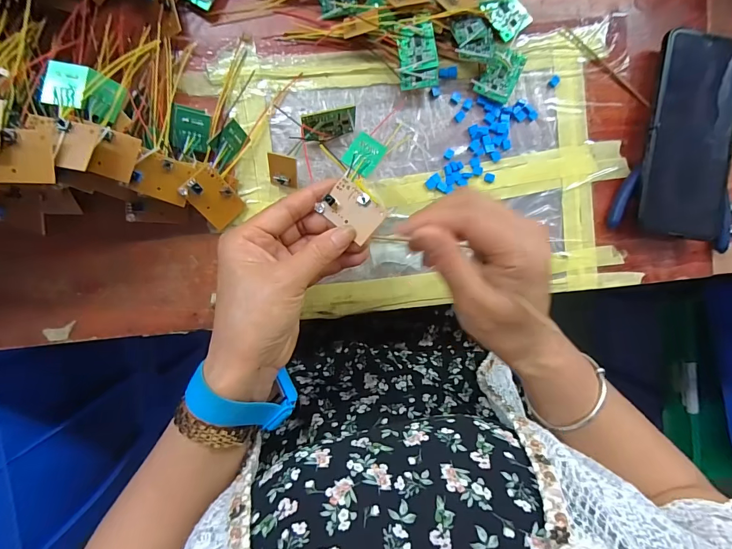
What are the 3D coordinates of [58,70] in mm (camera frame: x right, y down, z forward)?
(-202, -134, 253)

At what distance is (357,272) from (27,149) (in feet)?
0.752

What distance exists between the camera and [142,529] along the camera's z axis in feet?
0.822

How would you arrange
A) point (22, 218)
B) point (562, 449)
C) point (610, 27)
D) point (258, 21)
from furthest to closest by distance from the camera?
point (610, 27)
point (258, 21)
point (22, 218)
point (562, 449)

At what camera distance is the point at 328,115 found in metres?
0.302

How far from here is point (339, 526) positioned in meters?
0.190

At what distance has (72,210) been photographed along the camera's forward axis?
29.9cm

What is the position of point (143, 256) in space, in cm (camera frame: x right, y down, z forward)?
(-18.3, -1.5, 31.7)

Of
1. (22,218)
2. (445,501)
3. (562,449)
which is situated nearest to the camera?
(445,501)

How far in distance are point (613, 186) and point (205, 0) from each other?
389mm

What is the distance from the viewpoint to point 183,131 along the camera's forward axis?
0.298 m

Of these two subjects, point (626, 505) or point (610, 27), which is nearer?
point (626, 505)

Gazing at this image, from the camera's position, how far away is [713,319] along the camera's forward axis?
0.773m

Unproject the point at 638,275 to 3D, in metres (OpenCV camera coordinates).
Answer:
(0.255, 0.001, 0.361)

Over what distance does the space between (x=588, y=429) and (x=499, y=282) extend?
156mm

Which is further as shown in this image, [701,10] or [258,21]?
[701,10]

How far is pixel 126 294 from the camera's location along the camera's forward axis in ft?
1.046

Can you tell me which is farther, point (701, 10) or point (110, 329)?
point (701, 10)

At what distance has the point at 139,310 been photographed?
0.319m

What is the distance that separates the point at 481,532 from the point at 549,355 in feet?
0.366

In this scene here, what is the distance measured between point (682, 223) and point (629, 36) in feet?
0.589

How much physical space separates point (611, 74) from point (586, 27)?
4.8 cm

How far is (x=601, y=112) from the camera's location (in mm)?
353
